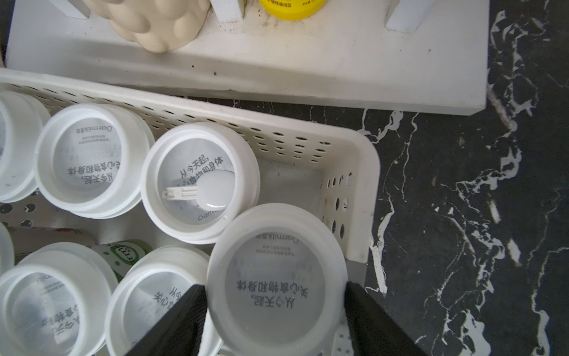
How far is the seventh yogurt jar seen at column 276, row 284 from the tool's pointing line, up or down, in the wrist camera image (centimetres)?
Jog 1.6 centimeters up.

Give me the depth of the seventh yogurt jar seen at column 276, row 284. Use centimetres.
I'd estimate 8.2 centimeters.

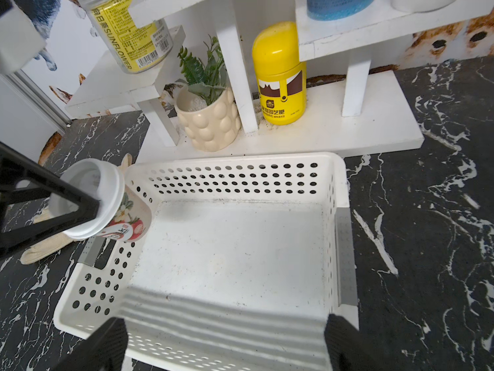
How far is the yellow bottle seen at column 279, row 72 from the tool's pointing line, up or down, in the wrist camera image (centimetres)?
Jog 9.9 centimeters up.

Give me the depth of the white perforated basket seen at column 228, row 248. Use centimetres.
I'd estimate 30.9 centimeters.

